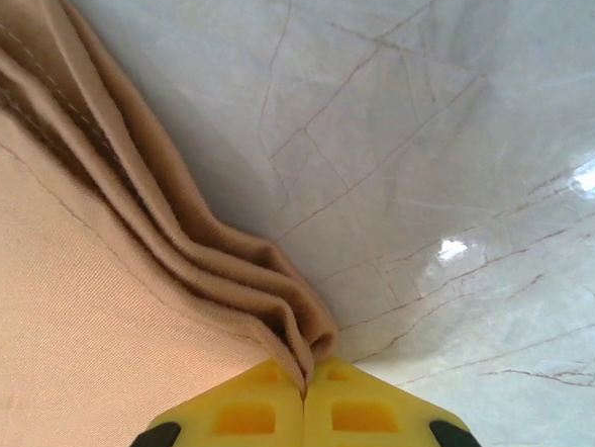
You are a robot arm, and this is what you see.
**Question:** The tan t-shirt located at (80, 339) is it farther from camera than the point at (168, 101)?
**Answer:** yes

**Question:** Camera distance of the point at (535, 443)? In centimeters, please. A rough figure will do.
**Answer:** I'd say 10cm.

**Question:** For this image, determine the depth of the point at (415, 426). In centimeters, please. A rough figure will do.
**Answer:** The camera is 6cm from the point at (415, 426).

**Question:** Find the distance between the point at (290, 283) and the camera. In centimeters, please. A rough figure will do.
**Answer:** I'd say 8cm.

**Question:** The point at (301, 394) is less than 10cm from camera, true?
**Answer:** yes

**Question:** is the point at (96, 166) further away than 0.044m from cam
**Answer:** yes

